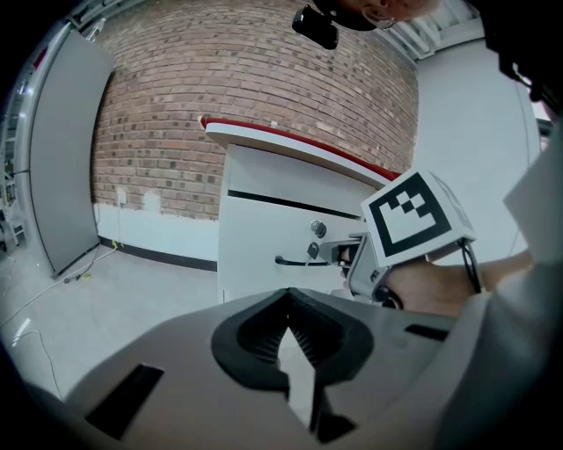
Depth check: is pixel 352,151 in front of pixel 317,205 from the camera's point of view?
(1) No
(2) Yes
1
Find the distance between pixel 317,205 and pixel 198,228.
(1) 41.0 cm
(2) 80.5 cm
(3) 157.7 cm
2
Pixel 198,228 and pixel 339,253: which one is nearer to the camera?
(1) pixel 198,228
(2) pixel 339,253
2
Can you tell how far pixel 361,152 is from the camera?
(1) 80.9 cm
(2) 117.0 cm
1
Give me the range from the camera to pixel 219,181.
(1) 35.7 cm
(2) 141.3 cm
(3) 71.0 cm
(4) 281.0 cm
3
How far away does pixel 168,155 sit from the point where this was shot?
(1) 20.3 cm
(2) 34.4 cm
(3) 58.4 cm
3
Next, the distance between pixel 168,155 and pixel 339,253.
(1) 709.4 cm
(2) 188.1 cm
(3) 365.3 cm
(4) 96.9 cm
4
